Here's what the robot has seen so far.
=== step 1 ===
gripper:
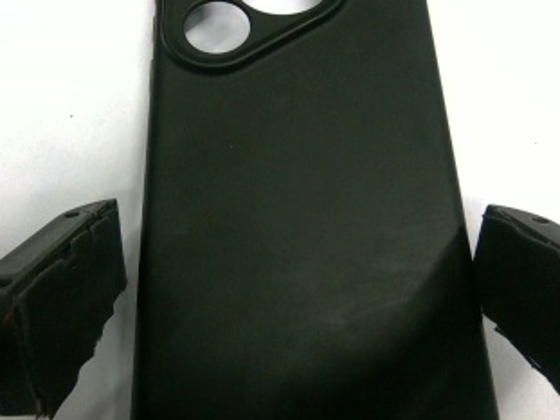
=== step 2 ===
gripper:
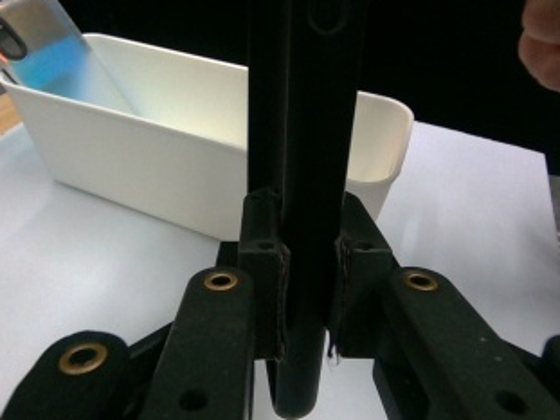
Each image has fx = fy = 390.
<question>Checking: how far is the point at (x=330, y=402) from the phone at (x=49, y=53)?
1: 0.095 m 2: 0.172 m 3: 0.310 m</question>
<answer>3</answer>
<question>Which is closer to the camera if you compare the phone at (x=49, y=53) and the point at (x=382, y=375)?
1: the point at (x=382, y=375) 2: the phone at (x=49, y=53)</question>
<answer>1</answer>
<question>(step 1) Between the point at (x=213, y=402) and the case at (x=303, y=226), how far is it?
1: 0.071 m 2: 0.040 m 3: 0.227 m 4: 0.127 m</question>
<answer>2</answer>
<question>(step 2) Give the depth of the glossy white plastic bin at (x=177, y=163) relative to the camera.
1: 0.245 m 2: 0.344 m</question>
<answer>1</answer>
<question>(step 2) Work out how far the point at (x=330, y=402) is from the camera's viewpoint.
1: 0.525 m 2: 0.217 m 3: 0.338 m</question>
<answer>2</answer>
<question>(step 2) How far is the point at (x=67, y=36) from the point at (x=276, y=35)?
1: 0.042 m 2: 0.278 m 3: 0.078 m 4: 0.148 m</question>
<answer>2</answer>
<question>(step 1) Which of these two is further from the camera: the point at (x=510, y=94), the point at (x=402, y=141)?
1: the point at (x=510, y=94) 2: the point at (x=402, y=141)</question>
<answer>1</answer>
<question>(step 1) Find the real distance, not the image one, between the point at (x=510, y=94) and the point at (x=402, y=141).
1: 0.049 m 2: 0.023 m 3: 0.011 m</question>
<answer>1</answer>
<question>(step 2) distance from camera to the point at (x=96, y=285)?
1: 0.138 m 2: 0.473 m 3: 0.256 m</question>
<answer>3</answer>
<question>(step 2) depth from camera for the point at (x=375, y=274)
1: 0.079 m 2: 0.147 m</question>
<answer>1</answer>
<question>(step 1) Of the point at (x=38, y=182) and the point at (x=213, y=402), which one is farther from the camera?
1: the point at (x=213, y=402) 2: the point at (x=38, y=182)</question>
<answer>2</answer>
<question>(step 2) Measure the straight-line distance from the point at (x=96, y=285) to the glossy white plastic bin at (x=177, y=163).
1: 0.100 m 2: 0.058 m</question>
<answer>1</answer>
